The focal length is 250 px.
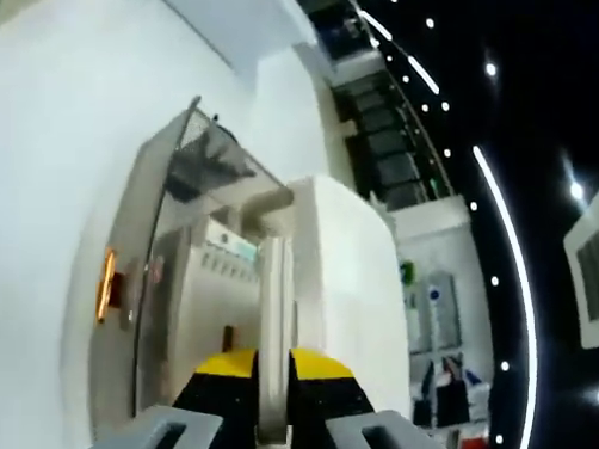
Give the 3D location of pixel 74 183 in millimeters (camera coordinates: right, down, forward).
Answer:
(-250, -50, 197)

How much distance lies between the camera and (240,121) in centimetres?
57.1

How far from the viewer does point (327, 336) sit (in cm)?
14.5

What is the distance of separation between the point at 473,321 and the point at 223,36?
529.7cm

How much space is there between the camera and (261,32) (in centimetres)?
49.5

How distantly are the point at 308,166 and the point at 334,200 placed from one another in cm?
76.1

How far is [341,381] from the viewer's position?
78 millimetres

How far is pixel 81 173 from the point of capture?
20.7 centimetres

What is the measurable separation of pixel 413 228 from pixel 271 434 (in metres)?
5.29

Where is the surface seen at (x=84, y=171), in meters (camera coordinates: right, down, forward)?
(-0.248, -0.066, 0.211)

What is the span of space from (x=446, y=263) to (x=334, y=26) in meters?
6.14

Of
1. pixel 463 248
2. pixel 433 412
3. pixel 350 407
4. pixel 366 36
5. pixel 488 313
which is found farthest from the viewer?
pixel 366 36

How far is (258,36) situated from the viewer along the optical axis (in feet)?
1.66

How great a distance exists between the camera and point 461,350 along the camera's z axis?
349.2 centimetres

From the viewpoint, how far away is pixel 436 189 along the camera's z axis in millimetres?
4672

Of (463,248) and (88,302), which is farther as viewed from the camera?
(463,248)

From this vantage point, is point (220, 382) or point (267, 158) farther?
point (267, 158)
